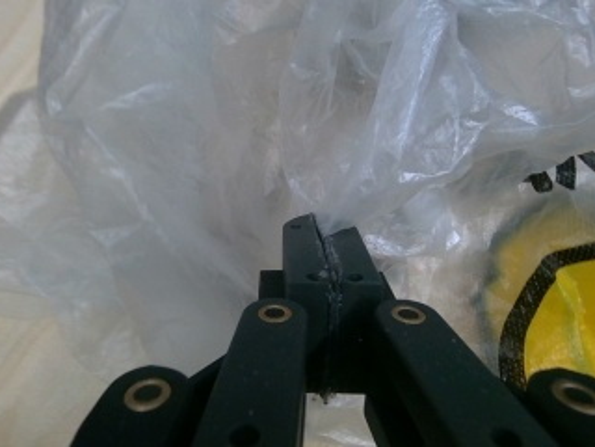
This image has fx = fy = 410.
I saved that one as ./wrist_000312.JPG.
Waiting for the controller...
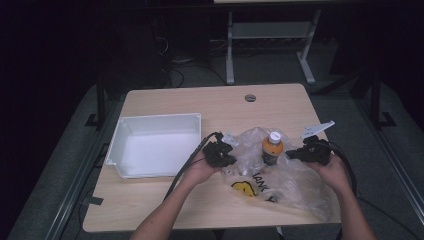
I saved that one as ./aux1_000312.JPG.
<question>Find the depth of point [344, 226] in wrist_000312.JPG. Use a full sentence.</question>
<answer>Along the camera's viewing axis, point [344, 226] in wrist_000312.JPG is 4 inches out.</answer>
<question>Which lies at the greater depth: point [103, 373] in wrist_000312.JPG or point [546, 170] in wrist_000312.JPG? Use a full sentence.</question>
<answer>From the camera's viewpoint, the farther of point [103, 373] in wrist_000312.JPG and point [546, 170] in wrist_000312.JPG is point [546, 170] in wrist_000312.JPG.</answer>
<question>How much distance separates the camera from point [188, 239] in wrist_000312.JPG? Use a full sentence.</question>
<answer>The range from the camera to point [188, 239] in wrist_000312.JPG is 6 inches.</answer>
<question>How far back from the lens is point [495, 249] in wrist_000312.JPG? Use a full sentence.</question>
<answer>The camera is separated from point [495, 249] in wrist_000312.JPG by 6 inches.</answer>
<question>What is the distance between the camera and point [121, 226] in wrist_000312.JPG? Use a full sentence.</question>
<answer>Point [121, 226] in wrist_000312.JPG lies at roughly 6 inches from the camera.</answer>
